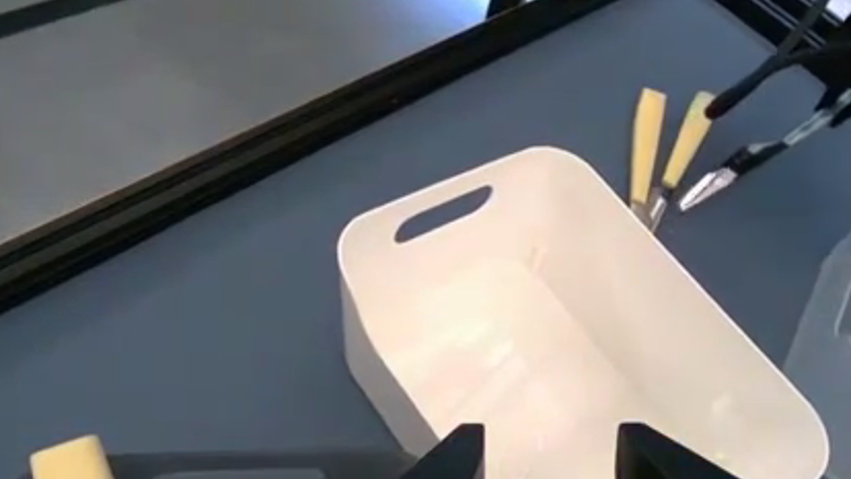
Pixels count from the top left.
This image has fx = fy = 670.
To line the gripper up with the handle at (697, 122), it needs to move 141 millimetres to the right.
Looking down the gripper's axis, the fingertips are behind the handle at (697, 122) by 410 millimetres.
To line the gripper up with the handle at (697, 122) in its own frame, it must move 35 millimetres up.
